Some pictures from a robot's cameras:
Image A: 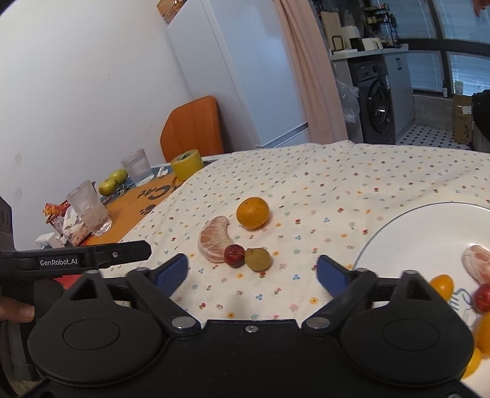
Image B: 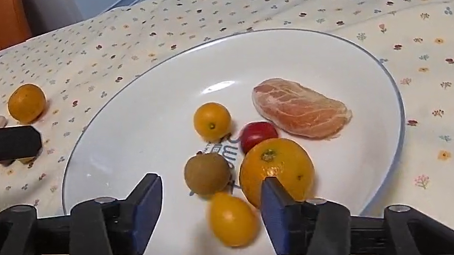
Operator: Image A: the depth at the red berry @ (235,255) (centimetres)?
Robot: 25.1 cm
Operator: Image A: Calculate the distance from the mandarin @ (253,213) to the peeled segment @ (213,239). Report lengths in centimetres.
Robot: 6.1 cm
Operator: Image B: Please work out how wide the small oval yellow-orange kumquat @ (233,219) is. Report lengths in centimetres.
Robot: 2.8 cm
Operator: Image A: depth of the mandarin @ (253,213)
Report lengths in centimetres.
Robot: 29.2 cm
